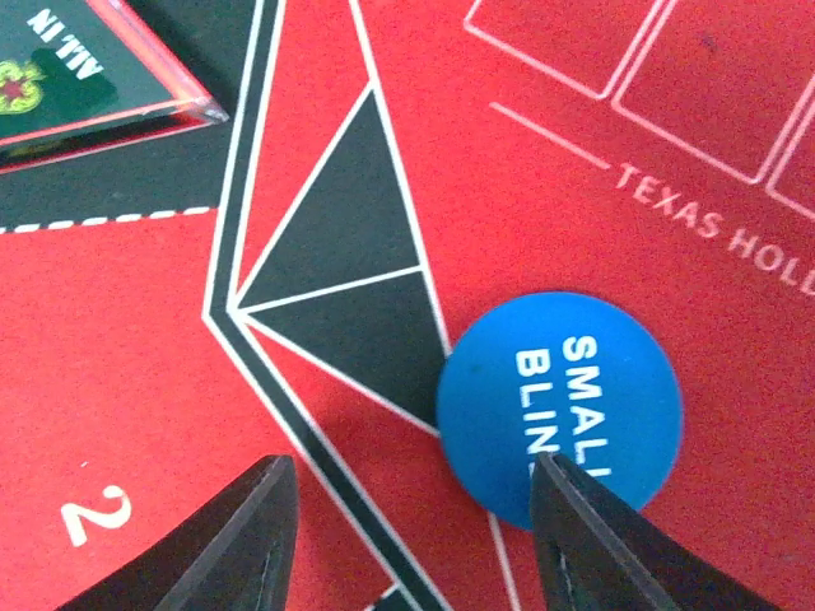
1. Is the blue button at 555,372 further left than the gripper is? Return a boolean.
False
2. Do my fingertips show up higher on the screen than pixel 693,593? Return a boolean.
True.
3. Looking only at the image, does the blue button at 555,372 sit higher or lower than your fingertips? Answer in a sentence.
In the image, the blue button at 555,372 appears higher than the fingertips.
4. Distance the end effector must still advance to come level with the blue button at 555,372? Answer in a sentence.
Ignoring sideways offset, the blue button at 555,372 is ahead of the fingertips along the gripper's axis by 1.3 cm.
